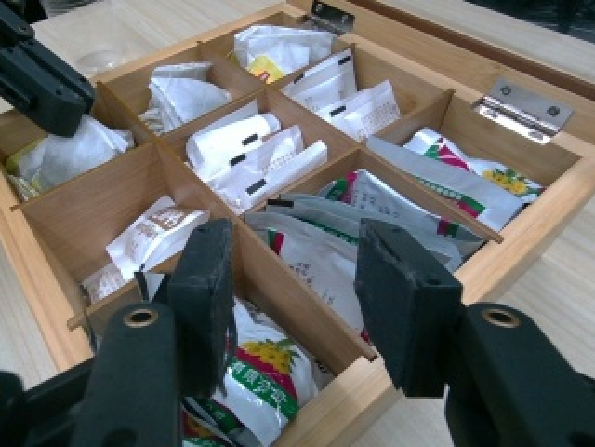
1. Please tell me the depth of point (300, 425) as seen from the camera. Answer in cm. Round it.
About 11 cm from the camera.
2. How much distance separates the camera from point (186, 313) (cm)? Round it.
Looks like 6 cm.
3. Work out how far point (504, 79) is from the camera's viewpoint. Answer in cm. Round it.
I'd estimate 21 cm.
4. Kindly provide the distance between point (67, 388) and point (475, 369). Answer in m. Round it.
It's about 0.06 m.
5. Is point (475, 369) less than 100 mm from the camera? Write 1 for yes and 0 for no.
1
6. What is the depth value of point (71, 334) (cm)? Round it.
Roughly 13 cm from the viewpoint.
